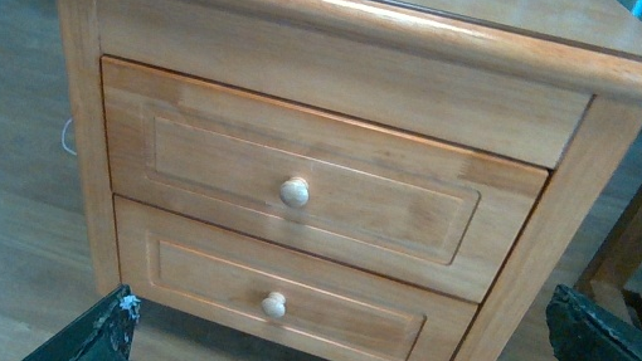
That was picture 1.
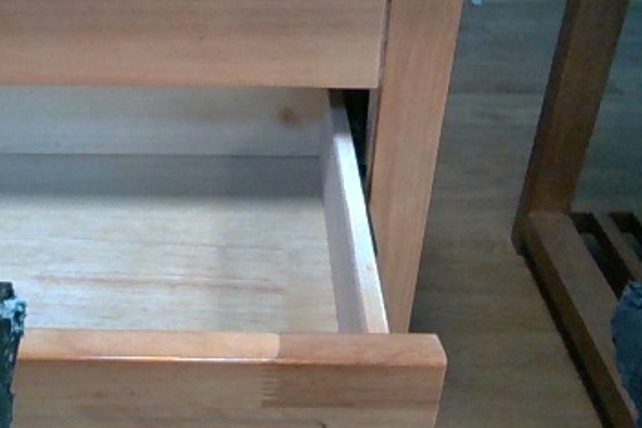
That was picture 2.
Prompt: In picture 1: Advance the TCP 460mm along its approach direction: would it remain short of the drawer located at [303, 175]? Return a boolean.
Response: False

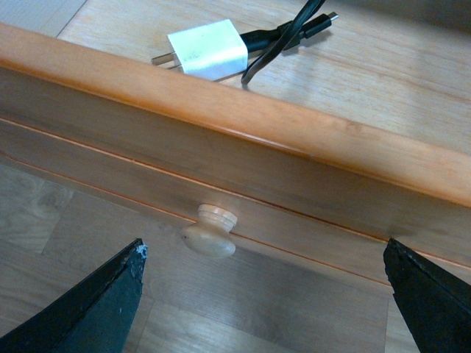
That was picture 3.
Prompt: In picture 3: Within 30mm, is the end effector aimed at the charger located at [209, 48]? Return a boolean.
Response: False

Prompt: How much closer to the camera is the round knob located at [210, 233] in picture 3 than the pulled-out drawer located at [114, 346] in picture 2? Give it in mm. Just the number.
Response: 134

